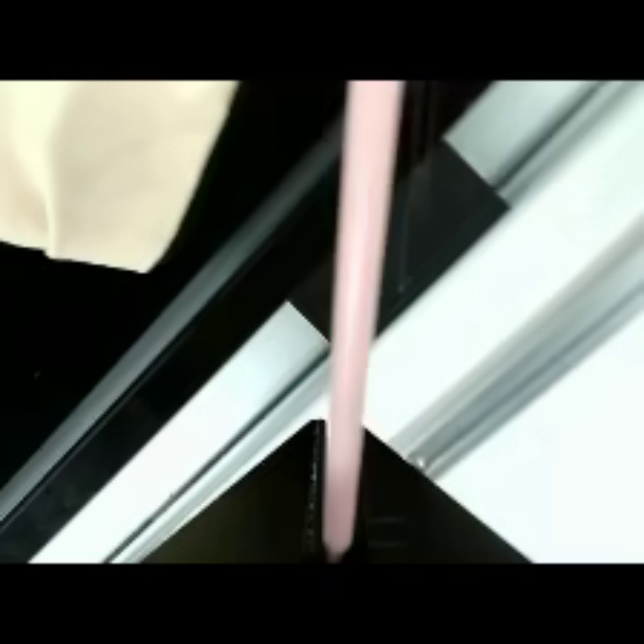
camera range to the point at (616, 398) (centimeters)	30.8
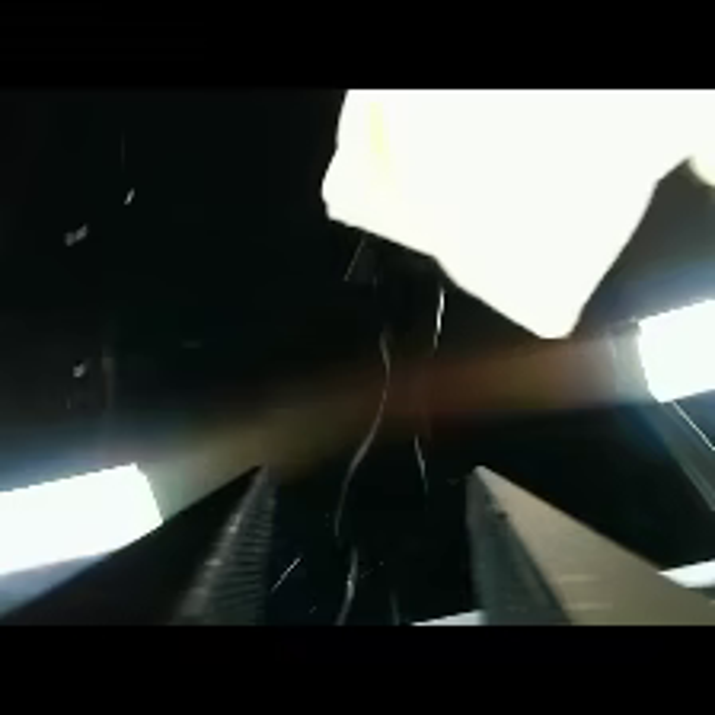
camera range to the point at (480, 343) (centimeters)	32.3
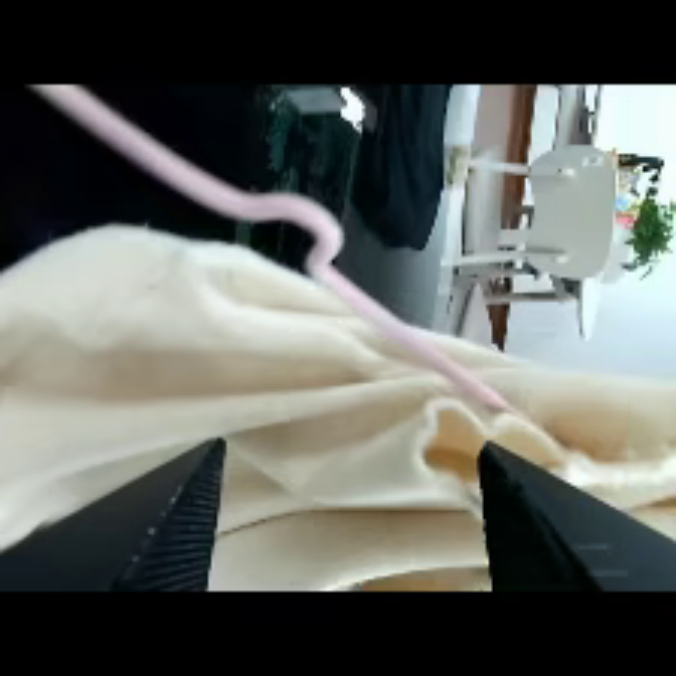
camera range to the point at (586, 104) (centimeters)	335.9
